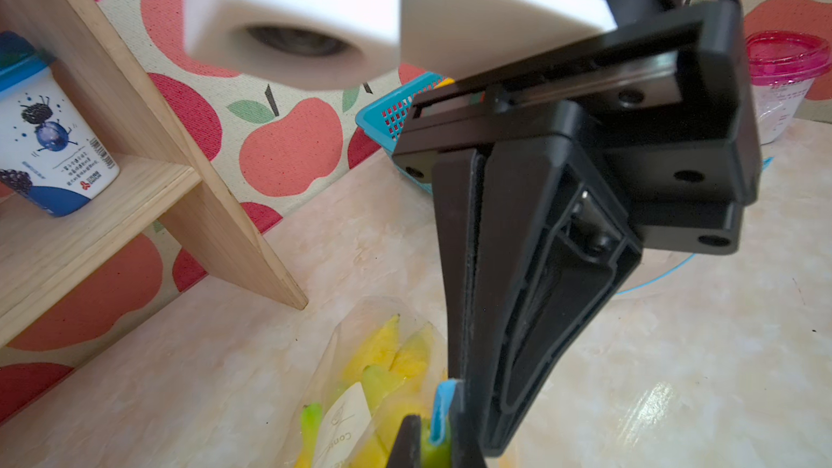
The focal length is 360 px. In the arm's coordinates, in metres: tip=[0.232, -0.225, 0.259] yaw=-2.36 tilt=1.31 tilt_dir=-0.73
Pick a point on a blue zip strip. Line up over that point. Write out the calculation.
Blue zip strip: at (442, 407)
Going straight down, the gripper lands at: (436, 430)
Gap right in the image ≈ 0.004 m
Gap up in the image ≈ 0.001 m
Image right, in the arm's axes = (cos(yaw), sin(yaw)) = (cos(-2.36), sin(-2.36)) = (-0.710, -0.704)
Image up, in the arm's axes = (-sin(yaw), cos(yaw)) = (0.704, -0.710)
Move = gap right × image right + gap up × image up = 0.004 × (-0.710, -0.704) + 0.001 × (0.704, -0.710) = (-0.002, -0.004) m
Target = tip + move = (0.232, -0.225) + (-0.002, -0.004) = (0.230, -0.229) m
Distance to move = √((-0.002)² + (-0.004)²) = 0.004 m
Lined up to begin with (within 0.02 m)? 0.004 < 0.02, so yes
